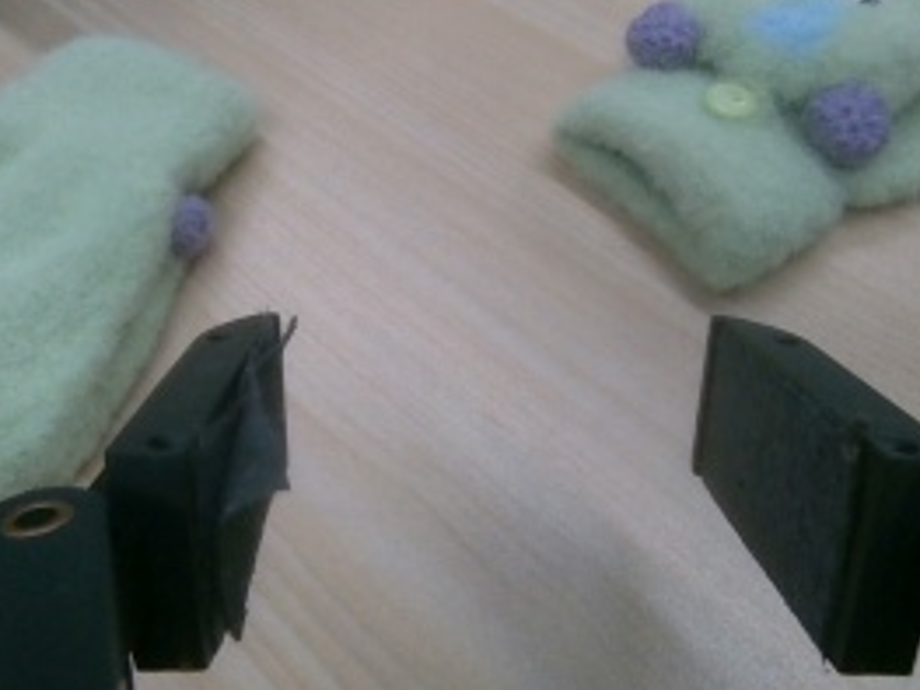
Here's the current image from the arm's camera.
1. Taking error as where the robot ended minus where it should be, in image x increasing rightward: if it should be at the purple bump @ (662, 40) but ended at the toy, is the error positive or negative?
Positive.
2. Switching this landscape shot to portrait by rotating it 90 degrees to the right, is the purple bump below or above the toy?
Above.
